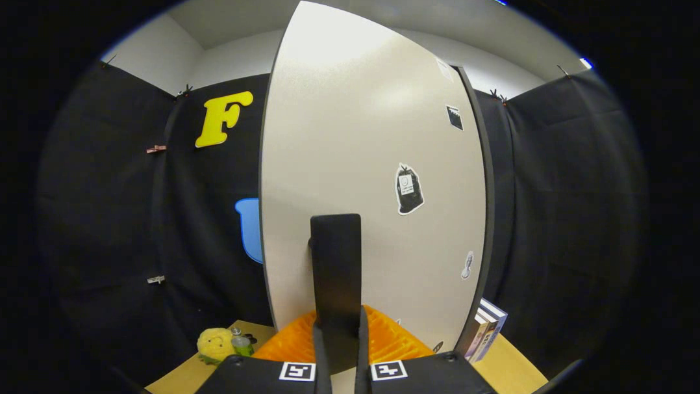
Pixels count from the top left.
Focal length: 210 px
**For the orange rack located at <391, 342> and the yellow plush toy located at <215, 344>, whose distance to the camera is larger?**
the yellow plush toy

